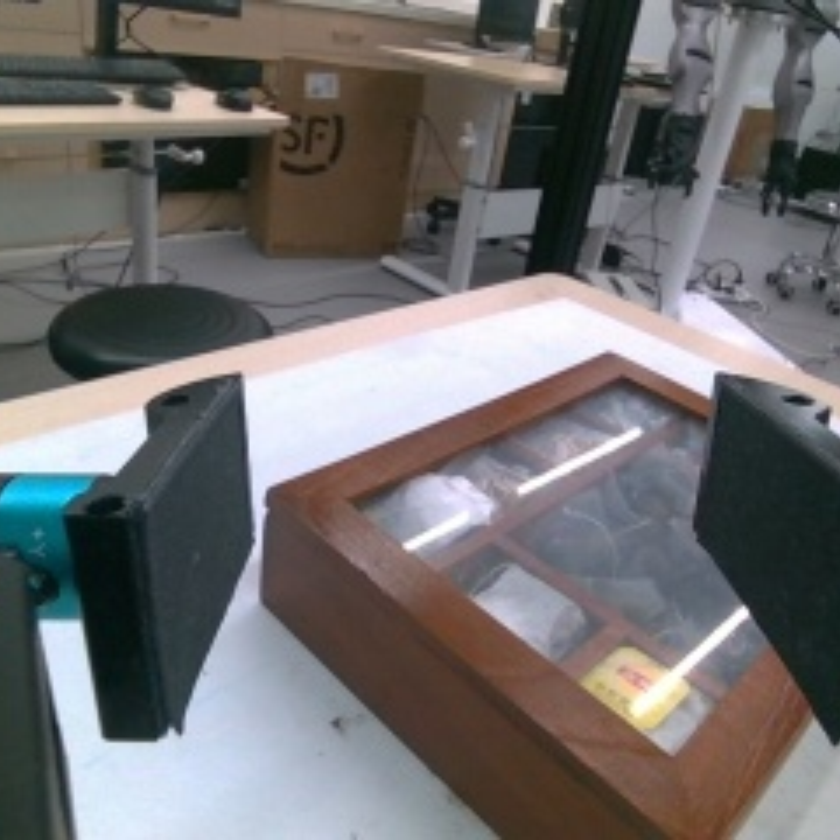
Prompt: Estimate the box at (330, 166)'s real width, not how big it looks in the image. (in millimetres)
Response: Around 562 mm across.

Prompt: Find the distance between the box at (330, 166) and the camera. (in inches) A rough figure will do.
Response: The box at (330, 166) sits about 107 in away.

